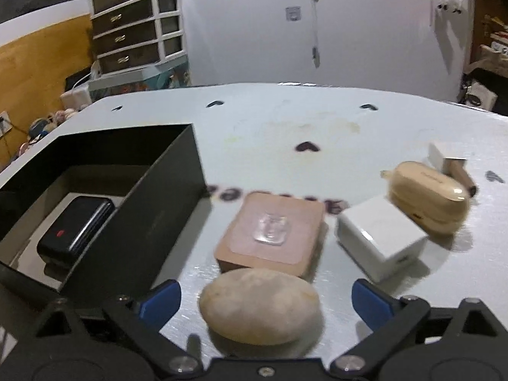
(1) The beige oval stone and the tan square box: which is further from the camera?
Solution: The tan square box.
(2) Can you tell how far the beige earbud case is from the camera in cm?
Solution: About 19 cm from the camera.
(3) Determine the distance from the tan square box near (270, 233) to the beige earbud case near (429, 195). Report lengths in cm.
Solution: Roughly 12 cm.
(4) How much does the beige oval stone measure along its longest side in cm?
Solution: Maybe 7 cm.
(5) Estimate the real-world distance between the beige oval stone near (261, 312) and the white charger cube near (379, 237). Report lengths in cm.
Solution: 9 cm or so.
